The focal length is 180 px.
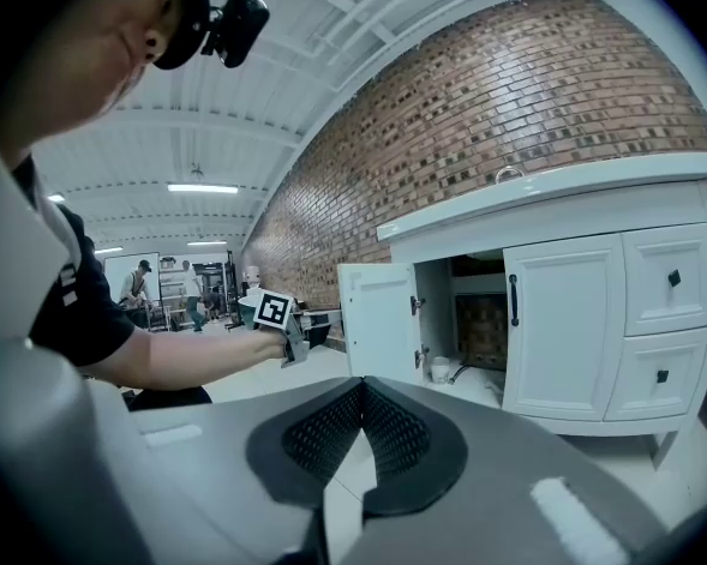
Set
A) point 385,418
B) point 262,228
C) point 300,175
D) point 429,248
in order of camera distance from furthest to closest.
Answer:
point 262,228, point 300,175, point 429,248, point 385,418

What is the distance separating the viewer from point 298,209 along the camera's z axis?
2.23 m

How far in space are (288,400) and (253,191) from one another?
13.931ft

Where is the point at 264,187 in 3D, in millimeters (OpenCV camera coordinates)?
(-1795, -1910, 3257)

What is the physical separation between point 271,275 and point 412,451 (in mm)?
3639

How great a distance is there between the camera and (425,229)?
507 mm

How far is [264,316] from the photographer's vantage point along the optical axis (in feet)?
1.06

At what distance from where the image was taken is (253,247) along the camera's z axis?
4.26 m

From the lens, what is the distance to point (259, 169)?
272.8cm

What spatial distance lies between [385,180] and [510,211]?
3.284 feet

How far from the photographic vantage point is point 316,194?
1.88m

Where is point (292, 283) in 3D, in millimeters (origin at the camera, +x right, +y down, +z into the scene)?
(-879, 14, 2545)

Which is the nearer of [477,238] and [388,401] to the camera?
[388,401]

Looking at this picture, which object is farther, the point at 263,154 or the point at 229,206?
the point at 229,206

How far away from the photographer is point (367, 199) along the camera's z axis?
131.1 cm

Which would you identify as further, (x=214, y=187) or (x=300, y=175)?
(x=214, y=187)

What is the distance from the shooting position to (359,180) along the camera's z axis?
1.36 m

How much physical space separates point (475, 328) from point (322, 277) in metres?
1.47

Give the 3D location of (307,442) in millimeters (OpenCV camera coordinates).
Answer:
(-20, 68, 62)

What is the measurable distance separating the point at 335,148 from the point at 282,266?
1.90 m

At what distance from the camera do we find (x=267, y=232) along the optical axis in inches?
133.08

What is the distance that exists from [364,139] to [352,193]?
46.6cm

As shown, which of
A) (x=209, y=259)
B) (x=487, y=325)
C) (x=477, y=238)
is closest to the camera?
(x=477, y=238)
